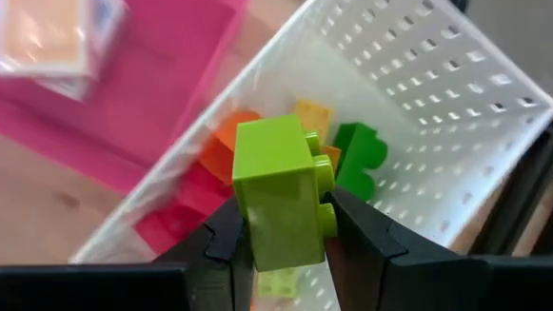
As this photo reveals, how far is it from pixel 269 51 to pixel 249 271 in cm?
11.6

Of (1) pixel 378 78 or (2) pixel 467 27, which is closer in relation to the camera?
(2) pixel 467 27

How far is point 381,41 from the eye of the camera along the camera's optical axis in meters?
0.231

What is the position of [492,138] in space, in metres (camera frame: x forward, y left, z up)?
(0.199, -0.136, 0.011)

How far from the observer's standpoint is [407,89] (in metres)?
0.261

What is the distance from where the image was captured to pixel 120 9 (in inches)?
9.58

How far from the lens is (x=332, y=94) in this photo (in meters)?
0.283

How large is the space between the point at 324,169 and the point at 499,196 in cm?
29.5

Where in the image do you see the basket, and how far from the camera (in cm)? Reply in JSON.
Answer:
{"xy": [418, 65], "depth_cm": 22.5}

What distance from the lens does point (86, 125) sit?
0.845 feet

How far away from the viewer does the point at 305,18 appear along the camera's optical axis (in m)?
0.183

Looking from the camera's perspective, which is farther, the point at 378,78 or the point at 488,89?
the point at 378,78

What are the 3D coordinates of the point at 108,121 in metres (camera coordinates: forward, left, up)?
(0.260, 0.145, 0.030)

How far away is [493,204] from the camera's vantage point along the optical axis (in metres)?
0.304

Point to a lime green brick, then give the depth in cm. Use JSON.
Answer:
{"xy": [280, 202], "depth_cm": 8.1}

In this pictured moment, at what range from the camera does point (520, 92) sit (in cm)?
18.1

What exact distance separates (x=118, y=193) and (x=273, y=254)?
22.0 centimetres

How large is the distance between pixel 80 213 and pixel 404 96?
29.6cm

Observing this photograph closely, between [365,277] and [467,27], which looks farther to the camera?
[467,27]
